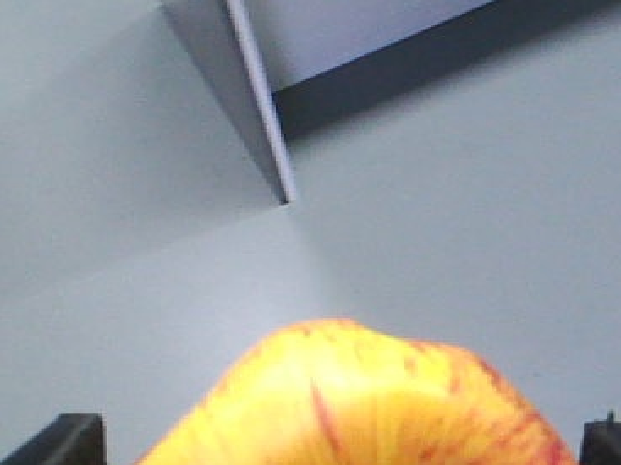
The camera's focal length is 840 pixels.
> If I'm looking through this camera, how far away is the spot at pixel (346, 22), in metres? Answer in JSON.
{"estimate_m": 1.77}
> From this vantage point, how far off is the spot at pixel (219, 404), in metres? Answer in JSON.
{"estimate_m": 0.09}
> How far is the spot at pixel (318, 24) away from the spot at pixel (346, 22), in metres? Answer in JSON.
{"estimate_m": 0.06}
